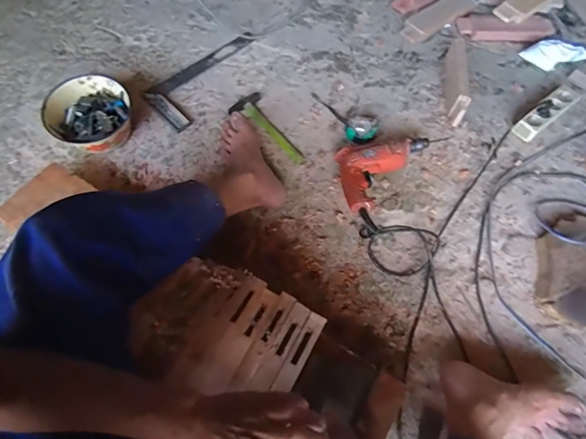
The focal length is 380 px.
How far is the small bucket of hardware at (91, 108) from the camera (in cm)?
86.3
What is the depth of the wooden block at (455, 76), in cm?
97.3
